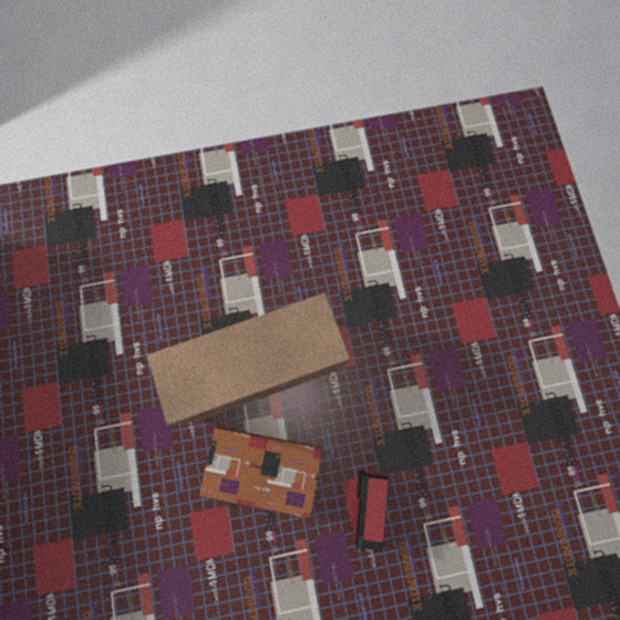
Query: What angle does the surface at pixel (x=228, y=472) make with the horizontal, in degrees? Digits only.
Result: 0
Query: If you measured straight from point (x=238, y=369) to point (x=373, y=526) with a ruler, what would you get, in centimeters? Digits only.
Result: 20.6
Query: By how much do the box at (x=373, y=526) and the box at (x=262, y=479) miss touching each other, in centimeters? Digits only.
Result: 4.4
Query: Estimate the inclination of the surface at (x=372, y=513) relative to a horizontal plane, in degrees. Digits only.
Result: 0
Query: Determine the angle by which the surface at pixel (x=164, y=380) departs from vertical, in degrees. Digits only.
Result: 90
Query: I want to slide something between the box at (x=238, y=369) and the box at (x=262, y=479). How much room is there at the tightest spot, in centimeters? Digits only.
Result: 1.3
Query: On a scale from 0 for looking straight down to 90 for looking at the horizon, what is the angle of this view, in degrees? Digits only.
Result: 12
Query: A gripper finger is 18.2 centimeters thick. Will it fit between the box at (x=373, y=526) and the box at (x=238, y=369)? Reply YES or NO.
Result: NO
